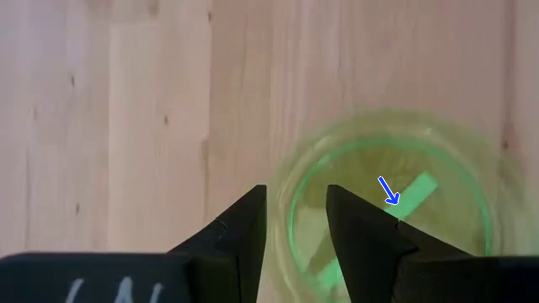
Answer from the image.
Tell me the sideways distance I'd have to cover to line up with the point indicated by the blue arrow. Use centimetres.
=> right 7 cm
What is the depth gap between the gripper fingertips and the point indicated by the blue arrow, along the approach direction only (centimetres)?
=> 5 cm
